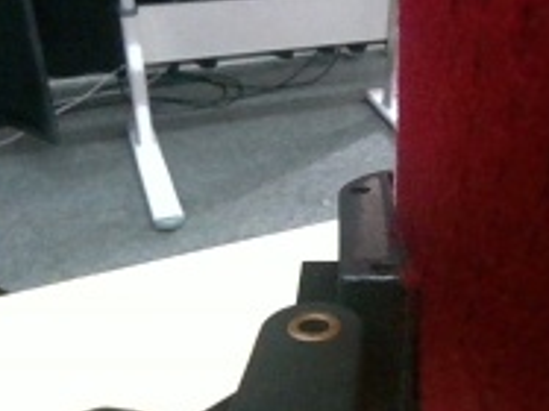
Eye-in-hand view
[request] Of the two, the spot at <236, 380> and the spot at <212, 98>, which is closest to the camera? Reply in plain English.
[reply] The spot at <236, 380> is closer.
[request] Could you estimate how much farther the spot at <227, 89> is from the camera than the spot at <98, 168>? No need to be exact. Reply in plain English.
[reply] It's 0.4 meters farther away.
[request] camera to the spot at <277, 300> distance pls
No need to be exact. Reply in plain English.
[reply] Somewhere near 0.4 meters.
[request] So how far away from us is the spot at <127, 400> in this picture? No need to be exact. Reply in plain English.
[reply] The camera is 0.4 meters from the spot at <127, 400>.
[request] So is the spot at <160, 113> further from the camera than 1.2 meters, would you say?
[reply] yes
